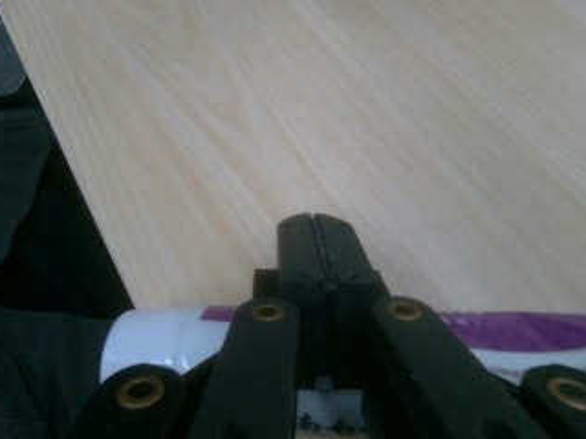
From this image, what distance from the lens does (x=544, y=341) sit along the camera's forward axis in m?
0.091

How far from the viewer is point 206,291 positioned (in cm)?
13.0

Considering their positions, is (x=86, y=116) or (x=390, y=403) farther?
(x=86, y=116)

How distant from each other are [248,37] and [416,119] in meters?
0.077

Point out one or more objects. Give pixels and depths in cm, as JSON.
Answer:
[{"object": "smooth white-and-purple tube", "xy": [526, 333], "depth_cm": 9.3}]

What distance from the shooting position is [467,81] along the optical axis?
151 mm

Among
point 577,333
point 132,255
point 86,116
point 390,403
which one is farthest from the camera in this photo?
point 86,116

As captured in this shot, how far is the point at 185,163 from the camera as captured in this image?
0.482 feet

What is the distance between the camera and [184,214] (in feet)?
0.459

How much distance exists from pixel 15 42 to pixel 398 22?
0.170 meters

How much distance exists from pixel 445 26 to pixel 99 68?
144 millimetres

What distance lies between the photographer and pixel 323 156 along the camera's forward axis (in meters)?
0.144

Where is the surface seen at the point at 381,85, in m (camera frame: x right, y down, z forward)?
(0.033, -0.051, 0.153)

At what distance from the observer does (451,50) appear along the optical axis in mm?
156

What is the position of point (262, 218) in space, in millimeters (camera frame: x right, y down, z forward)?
(-11, 0, 138)

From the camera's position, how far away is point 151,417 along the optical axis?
0.165 ft

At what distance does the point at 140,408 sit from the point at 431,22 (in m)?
0.169
